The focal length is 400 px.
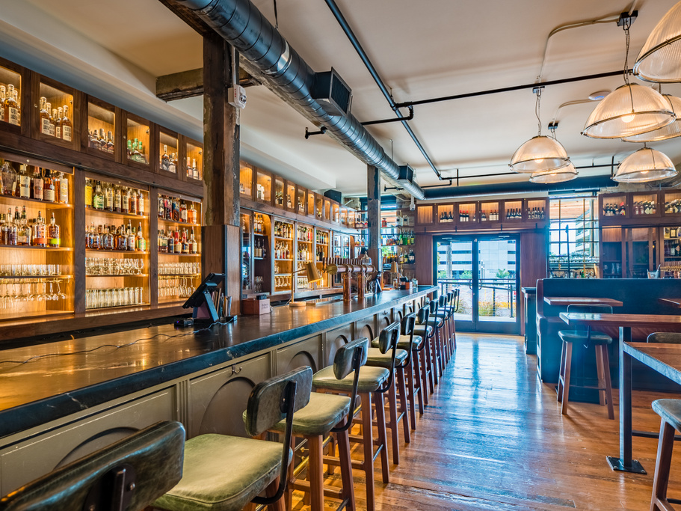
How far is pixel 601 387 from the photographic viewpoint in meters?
4.13

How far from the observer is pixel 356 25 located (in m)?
3.52

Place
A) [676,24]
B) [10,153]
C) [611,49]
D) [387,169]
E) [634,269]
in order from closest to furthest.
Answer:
[676,24], [10,153], [611,49], [387,169], [634,269]

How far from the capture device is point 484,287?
9265mm

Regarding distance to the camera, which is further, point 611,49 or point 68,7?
point 611,49

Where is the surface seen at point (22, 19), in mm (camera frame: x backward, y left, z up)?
(-3149, 2426, 1801)

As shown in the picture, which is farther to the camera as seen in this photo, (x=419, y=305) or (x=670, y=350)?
(x=419, y=305)

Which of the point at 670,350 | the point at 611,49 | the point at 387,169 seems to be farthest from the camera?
the point at 387,169

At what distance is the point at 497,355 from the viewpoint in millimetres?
6700

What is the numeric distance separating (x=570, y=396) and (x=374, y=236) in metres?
4.12

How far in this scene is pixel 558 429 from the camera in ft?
11.8

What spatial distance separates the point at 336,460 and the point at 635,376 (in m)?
4.38

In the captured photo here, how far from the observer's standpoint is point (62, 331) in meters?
3.48

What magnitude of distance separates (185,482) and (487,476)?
2276 mm

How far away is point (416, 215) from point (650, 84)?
18.6ft

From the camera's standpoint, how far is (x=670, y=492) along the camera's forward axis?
2.50m

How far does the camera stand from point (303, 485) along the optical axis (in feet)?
6.78

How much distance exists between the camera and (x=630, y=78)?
4.54 meters

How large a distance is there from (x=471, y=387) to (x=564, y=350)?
3.96ft

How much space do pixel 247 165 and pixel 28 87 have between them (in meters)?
2.88

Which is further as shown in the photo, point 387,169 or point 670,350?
point 387,169

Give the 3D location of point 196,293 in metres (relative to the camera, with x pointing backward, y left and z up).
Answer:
(-2.50, 0.89, -0.24)

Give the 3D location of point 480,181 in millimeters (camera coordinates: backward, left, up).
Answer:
(-9631, -3400, 1794)
